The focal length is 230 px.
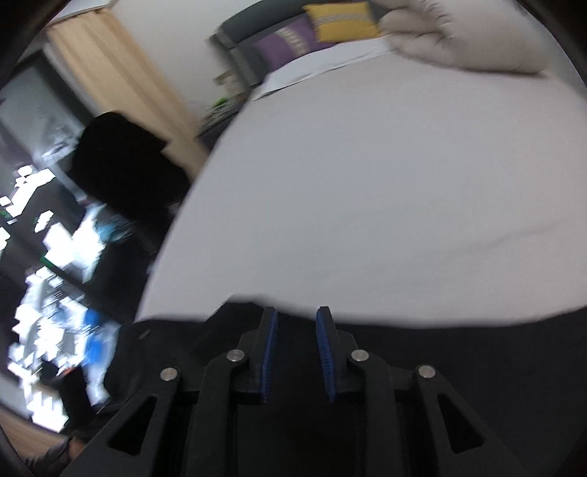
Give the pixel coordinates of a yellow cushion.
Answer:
[341,20]

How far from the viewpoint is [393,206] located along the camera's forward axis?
269 mm

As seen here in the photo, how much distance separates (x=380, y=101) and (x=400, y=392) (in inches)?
24.22

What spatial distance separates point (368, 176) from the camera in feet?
1.050

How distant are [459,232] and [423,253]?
5.4 cm

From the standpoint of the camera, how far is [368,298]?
0.220m

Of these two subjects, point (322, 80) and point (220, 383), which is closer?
point (220, 383)

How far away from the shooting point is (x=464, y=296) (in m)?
0.169

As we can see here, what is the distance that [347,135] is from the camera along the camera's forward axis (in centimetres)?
41.4

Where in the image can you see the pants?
(477, 367)

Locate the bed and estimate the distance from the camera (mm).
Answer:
(367, 183), 314 mm

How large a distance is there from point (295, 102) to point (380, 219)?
685 millimetres

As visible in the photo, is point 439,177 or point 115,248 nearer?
point 439,177

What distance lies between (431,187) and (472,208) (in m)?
0.066

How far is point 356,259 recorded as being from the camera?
0.252 meters

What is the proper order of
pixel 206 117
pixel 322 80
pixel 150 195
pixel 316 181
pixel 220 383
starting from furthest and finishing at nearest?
pixel 206 117, pixel 150 195, pixel 322 80, pixel 316 181, pixel 220 383

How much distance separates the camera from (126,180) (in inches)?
38.03

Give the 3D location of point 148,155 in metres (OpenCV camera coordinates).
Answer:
(-0.832, -0.571, 1.018)

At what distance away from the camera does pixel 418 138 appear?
0.316 metres

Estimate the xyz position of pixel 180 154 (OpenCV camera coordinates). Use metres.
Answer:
(-0.875, -0.780, 1.492)
